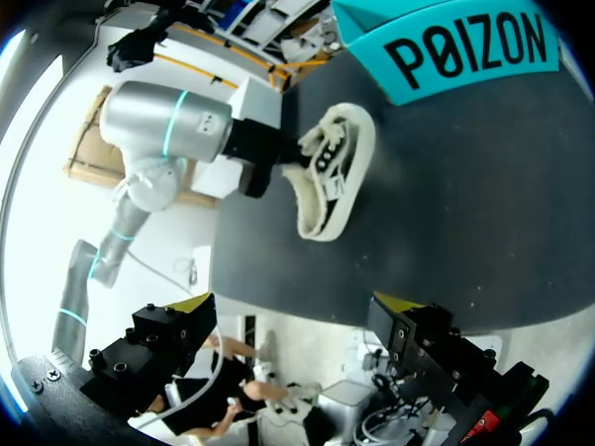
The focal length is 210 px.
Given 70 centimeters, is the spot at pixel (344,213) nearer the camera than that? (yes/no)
Yes.
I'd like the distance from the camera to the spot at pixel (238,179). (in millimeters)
666 millimeters.
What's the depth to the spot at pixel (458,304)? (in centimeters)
18.8 centimeters.
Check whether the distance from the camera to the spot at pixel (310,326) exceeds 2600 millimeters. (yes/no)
No.
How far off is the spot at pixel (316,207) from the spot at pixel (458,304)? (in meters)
0.272 meters.
